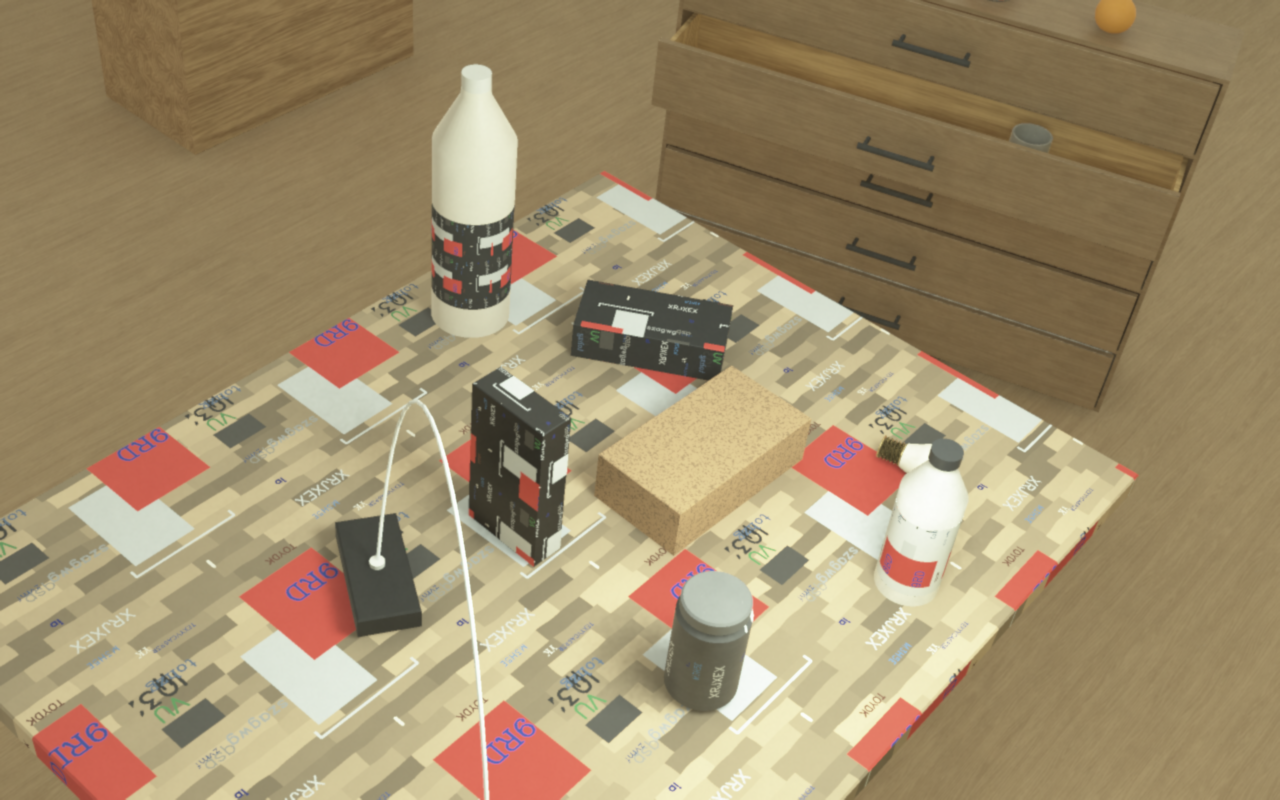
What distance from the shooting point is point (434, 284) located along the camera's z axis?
1716 millimetres

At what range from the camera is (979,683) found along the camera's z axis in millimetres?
2345

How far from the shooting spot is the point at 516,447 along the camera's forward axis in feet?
4.652

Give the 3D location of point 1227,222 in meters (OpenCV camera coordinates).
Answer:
(1.258, -0.380, 3.335)

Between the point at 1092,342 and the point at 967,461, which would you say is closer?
the point at 967,461

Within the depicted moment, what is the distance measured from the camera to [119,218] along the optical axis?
2.986 m

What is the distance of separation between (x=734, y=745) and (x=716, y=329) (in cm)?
51.6

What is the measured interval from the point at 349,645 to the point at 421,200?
6.008ft

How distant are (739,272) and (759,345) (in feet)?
0.442

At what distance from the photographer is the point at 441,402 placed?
1.655 meters

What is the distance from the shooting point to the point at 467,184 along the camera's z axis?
1.599m

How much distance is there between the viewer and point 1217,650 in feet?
7.998

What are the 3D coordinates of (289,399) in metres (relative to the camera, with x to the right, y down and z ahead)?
(-0.368, -0.001, 1.636)

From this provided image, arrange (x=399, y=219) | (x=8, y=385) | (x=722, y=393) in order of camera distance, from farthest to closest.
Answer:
(x=399, y=219), (x=8, y=385), (x=722, y=393)

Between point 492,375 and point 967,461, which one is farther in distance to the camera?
point 967,461

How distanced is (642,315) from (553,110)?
70.37 inches

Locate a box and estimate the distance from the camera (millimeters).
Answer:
(651, 330), 1703 millimeters

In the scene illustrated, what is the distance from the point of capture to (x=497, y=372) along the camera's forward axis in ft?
4.703
